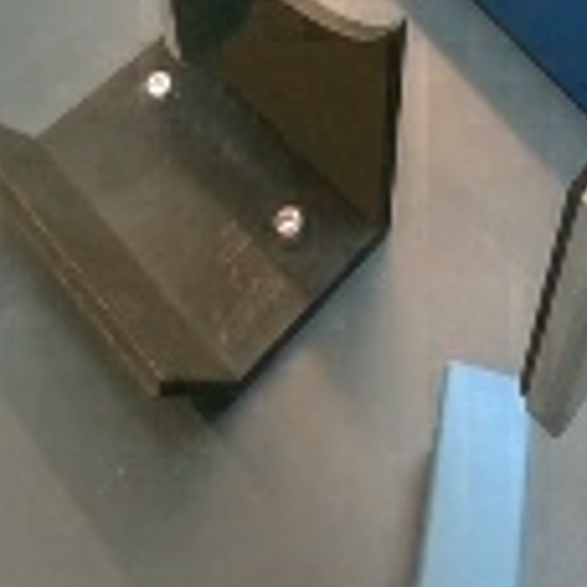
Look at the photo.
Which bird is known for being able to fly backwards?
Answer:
The hummingbird
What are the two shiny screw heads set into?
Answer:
The dark angled bracket
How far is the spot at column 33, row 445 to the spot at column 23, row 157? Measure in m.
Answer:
approximately 0.080 metres
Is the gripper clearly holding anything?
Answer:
No, nothing is clearly held
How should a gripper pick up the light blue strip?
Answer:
Close the fingers gently across its narrow width and lift it slowly.
